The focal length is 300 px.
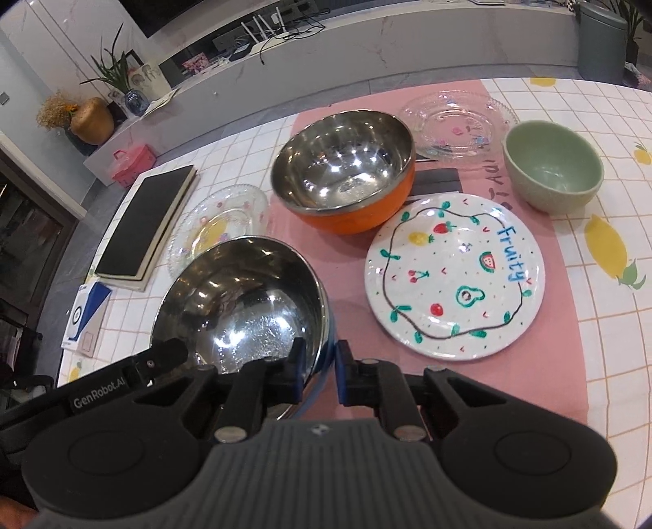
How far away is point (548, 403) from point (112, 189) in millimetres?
2389

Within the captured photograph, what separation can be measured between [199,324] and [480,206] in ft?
0.780

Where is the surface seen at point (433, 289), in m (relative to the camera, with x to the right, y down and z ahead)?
(0.084, 0.012, 0.221)

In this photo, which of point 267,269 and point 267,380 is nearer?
point 267,380

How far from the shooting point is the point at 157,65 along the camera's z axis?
1244mm

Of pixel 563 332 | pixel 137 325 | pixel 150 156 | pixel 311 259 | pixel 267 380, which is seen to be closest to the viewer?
pixel 267 380

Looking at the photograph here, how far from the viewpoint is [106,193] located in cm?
177.7

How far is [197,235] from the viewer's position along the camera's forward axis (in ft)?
1.185

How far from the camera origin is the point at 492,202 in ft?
0.746

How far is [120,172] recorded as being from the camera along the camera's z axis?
4.790 ft

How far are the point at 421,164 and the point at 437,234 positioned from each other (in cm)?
9.5

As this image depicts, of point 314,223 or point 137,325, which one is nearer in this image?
point 314,223

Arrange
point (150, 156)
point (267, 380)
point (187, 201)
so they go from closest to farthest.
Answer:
point (267, 380), point (187, 201), point (150, 156)

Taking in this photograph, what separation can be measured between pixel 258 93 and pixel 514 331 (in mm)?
1471

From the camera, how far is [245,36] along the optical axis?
3.739ft

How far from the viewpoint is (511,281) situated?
0.198 m

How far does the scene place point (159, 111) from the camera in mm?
1313

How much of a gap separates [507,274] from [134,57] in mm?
2015

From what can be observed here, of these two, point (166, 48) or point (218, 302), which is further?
point (166, 48)

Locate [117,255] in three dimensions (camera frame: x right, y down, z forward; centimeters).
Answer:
(-30.6, -2.8, 38.5)

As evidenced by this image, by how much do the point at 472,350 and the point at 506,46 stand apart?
1.431 m

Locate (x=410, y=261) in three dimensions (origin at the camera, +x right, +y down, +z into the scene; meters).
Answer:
(0.072, -0.011, 0.239)

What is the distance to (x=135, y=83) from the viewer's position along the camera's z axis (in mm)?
1287
